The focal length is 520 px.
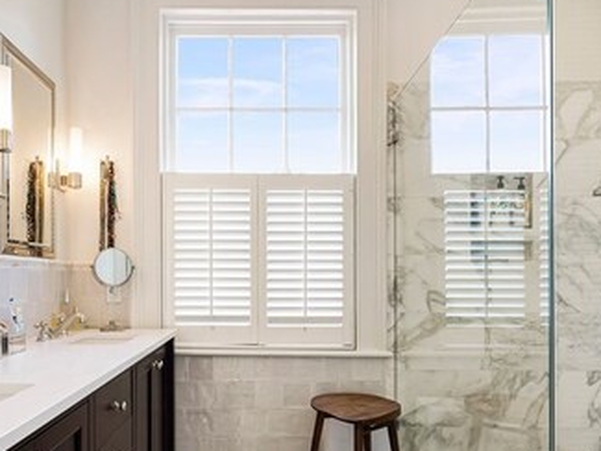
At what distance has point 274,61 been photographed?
2.97m

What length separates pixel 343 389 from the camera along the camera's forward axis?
2.66 metres

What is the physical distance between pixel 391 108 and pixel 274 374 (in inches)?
60.3

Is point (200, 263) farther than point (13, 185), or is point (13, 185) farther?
point (200, 263)

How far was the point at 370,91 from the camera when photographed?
287 centimetres

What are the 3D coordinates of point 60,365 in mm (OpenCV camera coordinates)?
(-726, 421, 1467)

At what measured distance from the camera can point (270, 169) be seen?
287 centimetres

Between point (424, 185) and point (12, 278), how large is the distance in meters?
1.85

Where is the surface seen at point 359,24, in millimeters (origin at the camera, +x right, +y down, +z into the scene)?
(299, -1049, 2904)

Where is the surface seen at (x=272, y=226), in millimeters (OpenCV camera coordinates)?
(-155, 14, 2733)

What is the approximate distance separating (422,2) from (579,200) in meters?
1.55

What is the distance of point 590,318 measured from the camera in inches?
78.4

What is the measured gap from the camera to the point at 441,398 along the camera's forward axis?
2.29 meters

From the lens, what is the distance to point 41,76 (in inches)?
95.7

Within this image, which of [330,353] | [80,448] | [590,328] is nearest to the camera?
[80,448]

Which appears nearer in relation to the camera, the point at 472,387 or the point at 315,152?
the point at 472,387

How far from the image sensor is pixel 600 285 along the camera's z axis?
78.3 inches

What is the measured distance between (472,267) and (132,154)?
1.79m

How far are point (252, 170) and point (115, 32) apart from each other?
41.2 inches

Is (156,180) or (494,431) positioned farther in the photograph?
(156,180)

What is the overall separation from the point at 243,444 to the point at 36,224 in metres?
1.50

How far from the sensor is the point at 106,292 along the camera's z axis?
2.66 meters

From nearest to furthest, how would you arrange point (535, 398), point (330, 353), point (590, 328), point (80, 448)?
point (80, 448)
point (535, 398)
point (590, 328)
point (330, 353)
